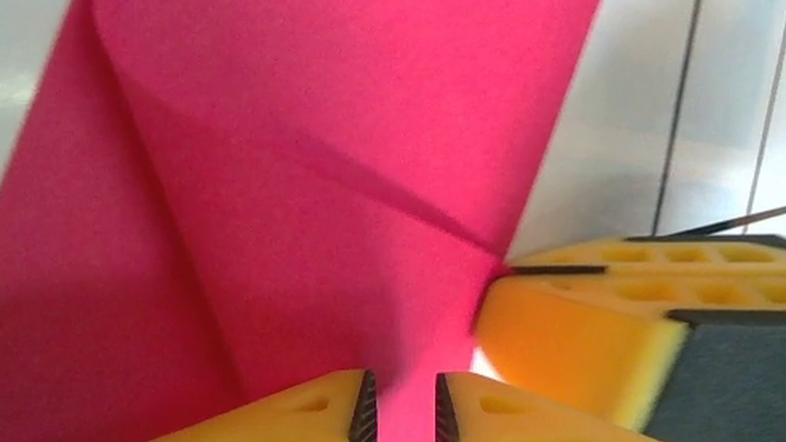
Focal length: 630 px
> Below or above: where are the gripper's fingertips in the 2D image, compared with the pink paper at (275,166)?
The gripper's fingertips appear below the pink paper at (275,166) in the 2D image.
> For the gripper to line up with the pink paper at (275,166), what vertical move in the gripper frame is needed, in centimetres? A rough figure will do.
3 centimeters up.
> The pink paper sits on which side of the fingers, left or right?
Left.
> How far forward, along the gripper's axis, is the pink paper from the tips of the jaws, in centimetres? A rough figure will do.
Around 1 centimeter.
